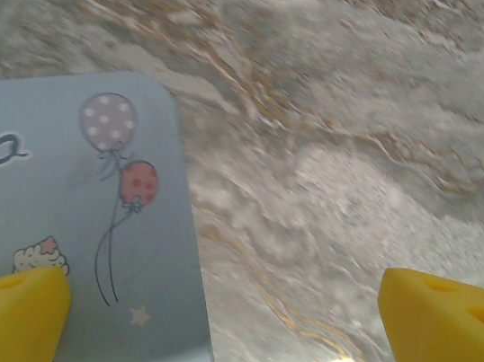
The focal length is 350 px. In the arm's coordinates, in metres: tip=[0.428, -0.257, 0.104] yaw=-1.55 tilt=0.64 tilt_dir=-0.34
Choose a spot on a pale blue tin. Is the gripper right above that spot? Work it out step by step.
Pale blue tin: at (42, 209)
Spot straight below the gripper: (178, 251)
Gap right in the picture ≈ -0.048 m
Gap up in the picture ≈ 0.021 m
Picture right, in the arm's axes = (cos(yaw), sin(yaw)) = (cos(-1.55), sin(-1.55)) = (0.021, -1.000)
Picture up, in the arm's axes = (-sin(yaw), cos(yaw)) = (1.000, 0.021)
Move = gap right · picture right + gap up · picture up = -0.048 · (0.021, -1.000) + 0.021 · (1.000, 0.021) = (0.020, 0.048) m
Target = tip + move = (0.428, -0.257) + (0.020, 0.048) = (0.448, -0.209) m
Distance to move = √(0.020² + 0.048²) = 0.052 m
Lined up (within 0.02 m)? 0.052 ≥ 0.02, so no
